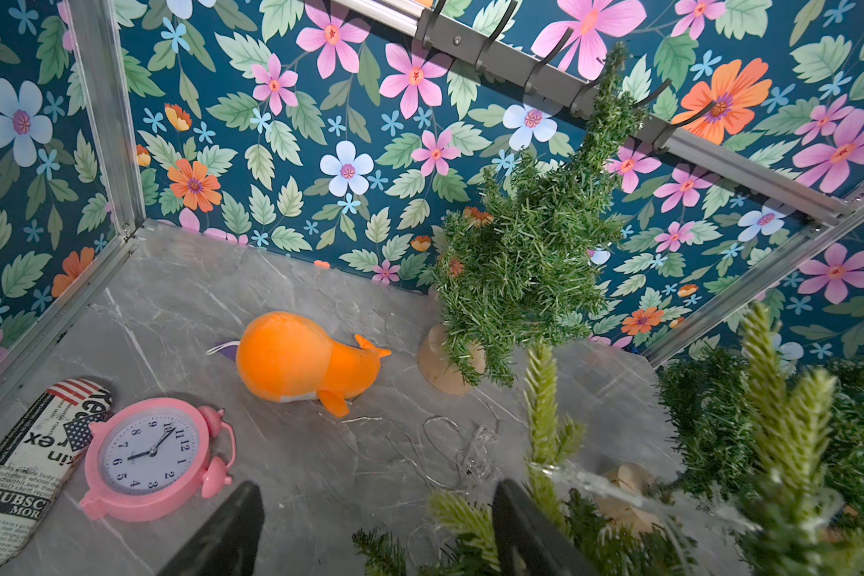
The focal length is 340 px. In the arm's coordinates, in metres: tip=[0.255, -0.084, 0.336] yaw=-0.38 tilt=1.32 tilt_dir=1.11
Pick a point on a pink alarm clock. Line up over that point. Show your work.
Pink alarm clock: at (151, 456)
Spot straight below the gripper: below the picture
Gap right in the picture ≈ -0.145 m
Gap up in the picture ≈ 0.121 m
Picture right, in the arm's axes = (cos(yaw), sin(yaw)) = (cos(-0.38), sin(-0.38)) = (0.929, -0.371)
Picture up, in the arm's axes = (-sin(yaw), cos(yaw)) = (0.371, 0.929)
Move = gap right × picture right + gap up × picture up = -0.145 × (0.929, -0.371) + 0.121 × (0.371, 0.929) = (-0.090, 0.166) m
New position = tip + move = (0.255, -0.084) + (-0.090, 0.166) = (0.165, 0.082) m
Distance to move = √((-0.090)² + 0.166²) = 0.189 m
Lined up to begin with (within 0.02 m)? 0.189 ≥ 0.02, so no
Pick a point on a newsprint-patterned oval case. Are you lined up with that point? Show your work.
Newsprint-patterned oval case: at (15, 472)
Spot straight below the gripper: below the picture
Gap right in the picture ≈ -0.241 m
Gap up in the picture ≈ 0.092 m
Picture right, in the arm's axes = (cos(yaw), sin(yaw)) = (cos(-0.38), sin(-0.38)) = (0.929, -0.371)
Picture up, in the arm's axes = (-sin(yaw), cos(yaw)) = (0.371, 0.929)
Move = gap right × picture right + gap up × picture up = -0.241 × (0.929, -0.371) + 0.092 × (0.371, 0.929) = (-0.190, 0.175) m
New position = tip + move = (0.255, -0.084) + (-0.190, 0.175) = (0.065, 0.091) m
Distance to move = √((-0.190)² + 0.175²) = 0.258 m
Lined up (within 0.02 m)? 0.258 ≥ 0.02, so no
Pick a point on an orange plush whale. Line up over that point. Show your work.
Orange plush whale: at (293, 361)
Spot straight below the gripper: below the picture
Gap right in the picture ≈ -0.033 m
Gap up in the picture ≈ 0.222 m
Picture right, in the arm's axes = (cos(yaw), sin(yaw)) = (cos(-0.38), sin(-0.38)) = (0.929, -0.371)
Picture up, in the arm's axes = (-sin(yaw), cos(yaw)) = (0.371, 0.929)
Move = gap right × picture right + gap up × picture up = -0.033 × (0.929, -0.371) + 0.222 × (0.371, 0.929) = (0.052, 0.218) m
New position = tip + move = (0.255, -0.084) + (0.052, 0.218) = (0.307, 0.134) m
Distance to move = √(0.052² + 0.218²) = 0.224 m
Lined up to begin with (within 0.02 m)? 0.224 ≥ 0.02, so no
